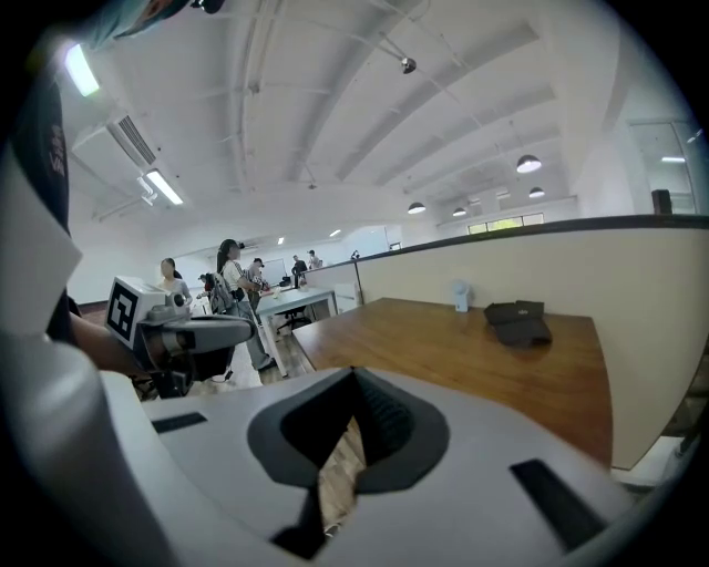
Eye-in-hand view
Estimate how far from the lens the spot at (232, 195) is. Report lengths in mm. around 3601 millimetres
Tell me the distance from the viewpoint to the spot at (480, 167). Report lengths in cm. around 351.2 centimetres
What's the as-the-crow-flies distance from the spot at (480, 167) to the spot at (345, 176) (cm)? around 387.2 centimetres
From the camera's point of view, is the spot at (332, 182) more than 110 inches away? yep
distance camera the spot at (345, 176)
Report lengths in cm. around 414.0 centimetres
